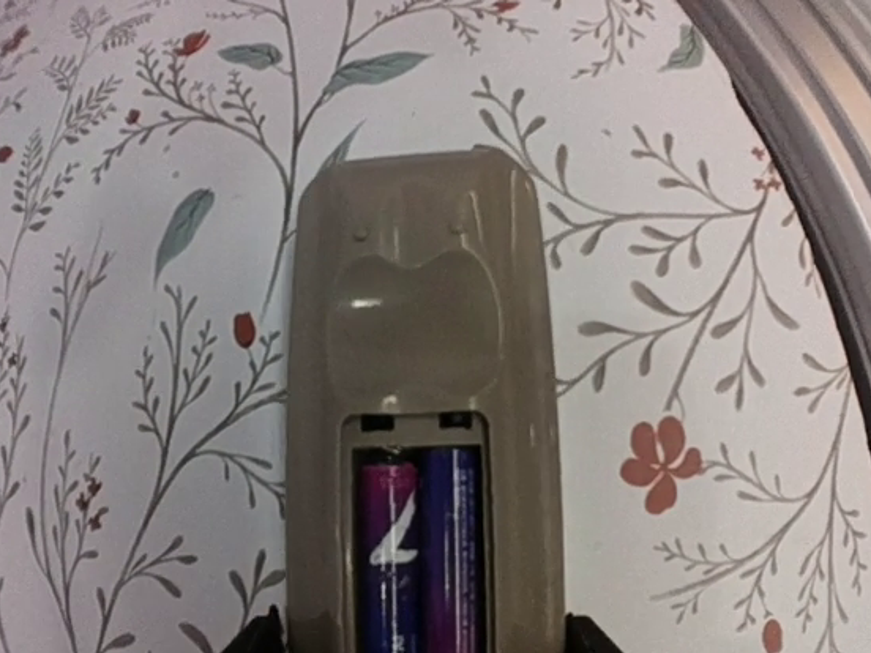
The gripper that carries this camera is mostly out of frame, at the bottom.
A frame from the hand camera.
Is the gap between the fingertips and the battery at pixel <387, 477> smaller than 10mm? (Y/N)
N

